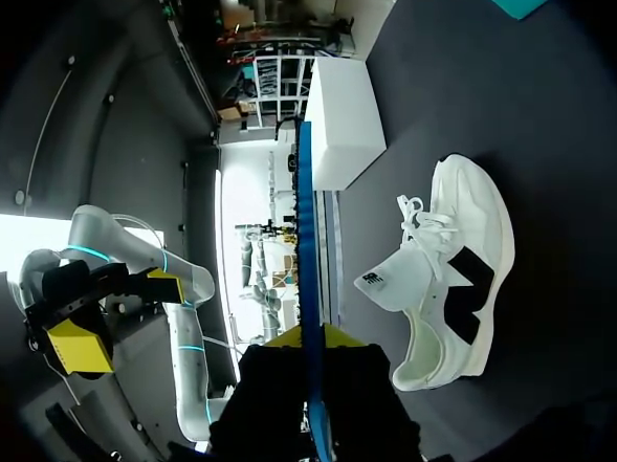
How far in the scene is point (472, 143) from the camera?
210 mm

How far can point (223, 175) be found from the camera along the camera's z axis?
15.360 ft

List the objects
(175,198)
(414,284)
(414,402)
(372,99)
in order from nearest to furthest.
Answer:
(414,284) < (414,402) < (372,99) < (175,198)

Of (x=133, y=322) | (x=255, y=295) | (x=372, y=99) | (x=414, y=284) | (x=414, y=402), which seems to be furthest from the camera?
(x=133, y=322)

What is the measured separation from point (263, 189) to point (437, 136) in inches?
177.54

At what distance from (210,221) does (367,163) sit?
4.652m

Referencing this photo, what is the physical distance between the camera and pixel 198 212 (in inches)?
178.52

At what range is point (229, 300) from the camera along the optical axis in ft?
14.861

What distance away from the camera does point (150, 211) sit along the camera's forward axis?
3.146 metres

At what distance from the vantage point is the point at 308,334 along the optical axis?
0.264 ft

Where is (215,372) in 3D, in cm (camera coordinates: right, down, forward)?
(-237.5, 348.7, 431.5)

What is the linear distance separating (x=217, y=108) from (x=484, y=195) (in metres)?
5.077

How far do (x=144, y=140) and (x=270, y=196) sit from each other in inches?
103.89

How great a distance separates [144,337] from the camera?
6.595ft

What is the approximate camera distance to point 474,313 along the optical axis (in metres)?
0.171

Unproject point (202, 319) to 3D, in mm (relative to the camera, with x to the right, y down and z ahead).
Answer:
(-2507, 2028, 4452)

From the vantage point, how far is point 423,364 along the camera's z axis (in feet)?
0.675

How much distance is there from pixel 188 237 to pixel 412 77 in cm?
511.8

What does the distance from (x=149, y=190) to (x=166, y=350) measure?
9.216 ft

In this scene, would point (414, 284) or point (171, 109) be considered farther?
point (171, 109)

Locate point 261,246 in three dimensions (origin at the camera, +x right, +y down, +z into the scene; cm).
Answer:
(-54.6, 17.9, 250.9)

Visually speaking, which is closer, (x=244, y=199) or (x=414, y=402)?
(x=414, y=402)

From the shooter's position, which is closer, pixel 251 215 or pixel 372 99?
pixel 372 99
